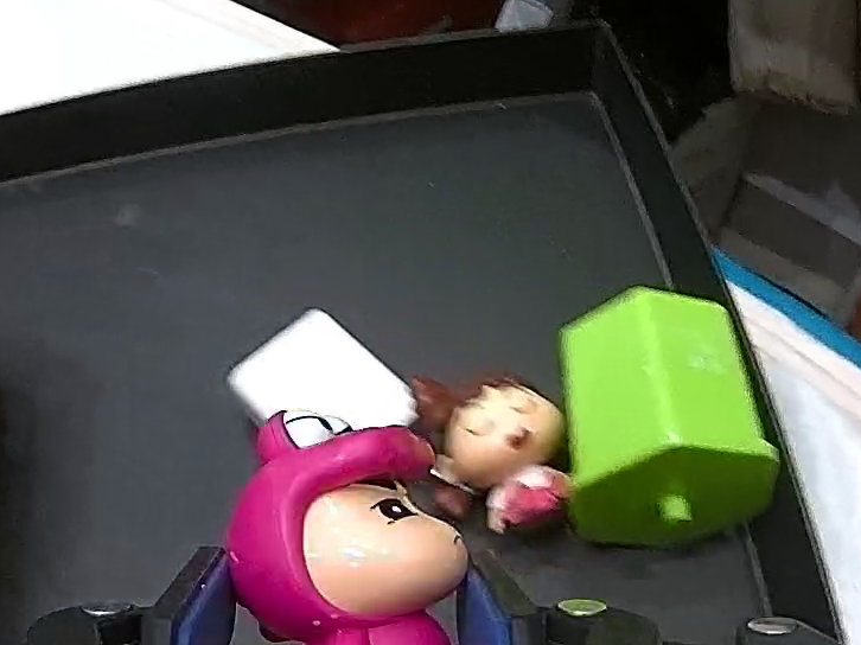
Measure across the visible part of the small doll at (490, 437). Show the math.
True size ~ 3.8 cm
Edges: (485, 379), (500, 531)
Size in pixels = sqrt((500 - 485)**2 + (531 - 379)**2) = 153 px
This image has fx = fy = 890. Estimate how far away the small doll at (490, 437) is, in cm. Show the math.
Distance = focal length * true size / size in pixels = 890 * 3.8 / 153 = 22.1 cm
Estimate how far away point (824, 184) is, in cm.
73.9
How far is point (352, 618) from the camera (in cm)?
11.5
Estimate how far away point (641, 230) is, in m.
0.274
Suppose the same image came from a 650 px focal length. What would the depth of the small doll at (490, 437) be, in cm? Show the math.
Distance = focal length * true size / size in pixels = 650 * 3.8 / 153 = 16.1 cm
